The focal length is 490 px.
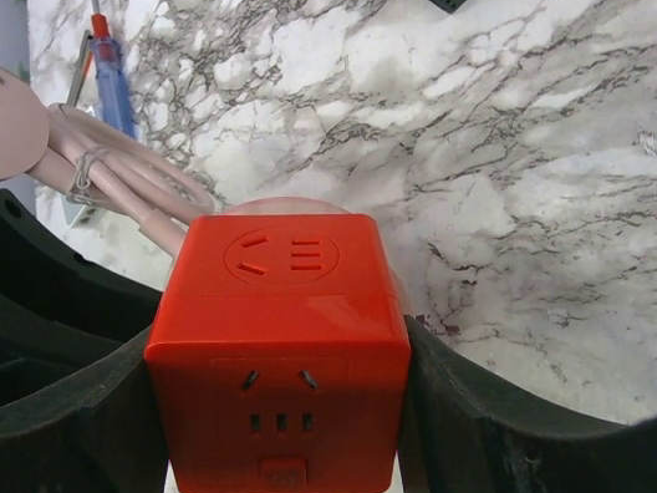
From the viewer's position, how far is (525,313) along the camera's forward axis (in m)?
0.20

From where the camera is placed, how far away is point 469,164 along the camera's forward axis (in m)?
0.21

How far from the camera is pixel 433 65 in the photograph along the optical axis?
224mm

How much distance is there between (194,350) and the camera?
0.334ft

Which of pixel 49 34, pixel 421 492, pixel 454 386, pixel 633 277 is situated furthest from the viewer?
pixel 49 34

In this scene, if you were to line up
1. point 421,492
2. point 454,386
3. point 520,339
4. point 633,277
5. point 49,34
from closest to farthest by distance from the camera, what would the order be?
point 454,386 → point 421,492 → point 633,277 → point 520,339 → point 49,34

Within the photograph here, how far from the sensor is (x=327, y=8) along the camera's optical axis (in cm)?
26.5

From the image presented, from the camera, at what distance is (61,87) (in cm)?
51.1

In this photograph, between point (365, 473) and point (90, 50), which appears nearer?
point (365, 473)

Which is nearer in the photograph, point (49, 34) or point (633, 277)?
point (633, 277)

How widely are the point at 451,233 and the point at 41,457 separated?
184 millimetres

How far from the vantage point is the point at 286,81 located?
0.939 ft

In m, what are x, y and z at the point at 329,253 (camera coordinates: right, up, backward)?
(0.000, -0.002, -0.131)

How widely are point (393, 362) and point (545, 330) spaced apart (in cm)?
11.2

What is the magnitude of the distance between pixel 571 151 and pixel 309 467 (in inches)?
5.83

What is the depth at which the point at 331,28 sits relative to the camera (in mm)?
263

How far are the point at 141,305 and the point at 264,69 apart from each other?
0.17 m

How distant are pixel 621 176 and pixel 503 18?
80mm

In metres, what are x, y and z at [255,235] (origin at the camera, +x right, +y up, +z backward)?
(-0.021, 0.003, -0.137)

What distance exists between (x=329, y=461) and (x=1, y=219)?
0.15 metres

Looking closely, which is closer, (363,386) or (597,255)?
(363,386)

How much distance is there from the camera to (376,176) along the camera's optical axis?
246 millimetres

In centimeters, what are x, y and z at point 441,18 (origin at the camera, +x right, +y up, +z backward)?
(5.0, 10.2, -22.1)
